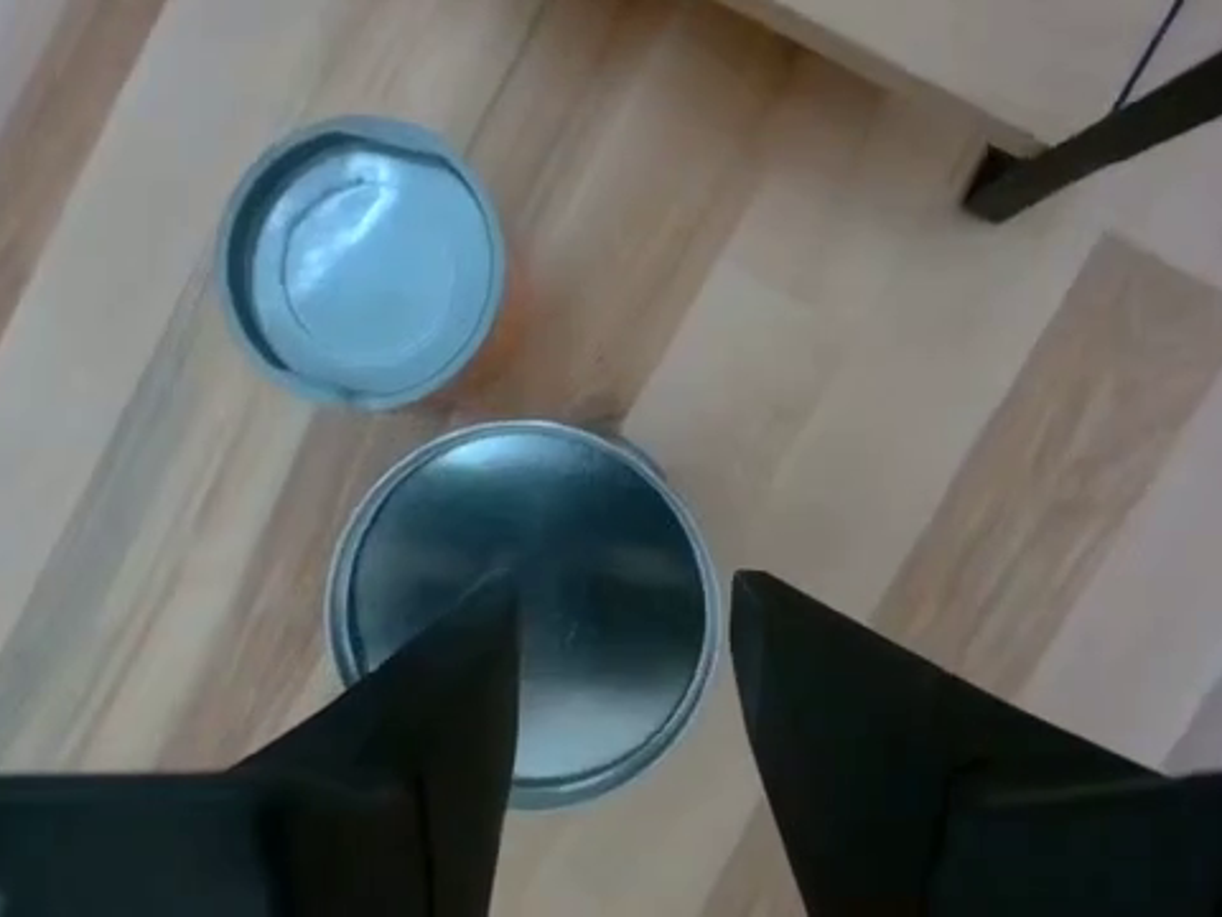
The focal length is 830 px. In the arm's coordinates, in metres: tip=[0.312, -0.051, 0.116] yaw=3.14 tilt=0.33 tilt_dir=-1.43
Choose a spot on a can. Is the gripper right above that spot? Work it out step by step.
Can: at (525, 497)
Spot straight below the gripper: (611, 549)
Error right in the picture ≈ -0.018 m
Error up in the picture ≈ 0.011 m
Picture right, in the arm's axes = (cos(yaw), sin(yaw)) = (cos(3.14), sin(3.14)) = (-1.000, 0.002)
Picture up, in the arm's axes = (-sin(yaw), cos(yaw)) = (-0.002, -1.000)
Move = error right × picture right + error up × picture up = -0.018 × (-1.000, 0.002) + 0.011 × (-0.002, -1.000) = (0.018, -0.011) m
Goal = tip + move = (0.312, -0.051) + (0.018, -0.011) = (0.330, -0.062) m
Length of the move = √(0.018² + (-0.011)²) = 0.021 m
Lined up (within 0.02 m)? 0.021 ≥ 0.02, so no
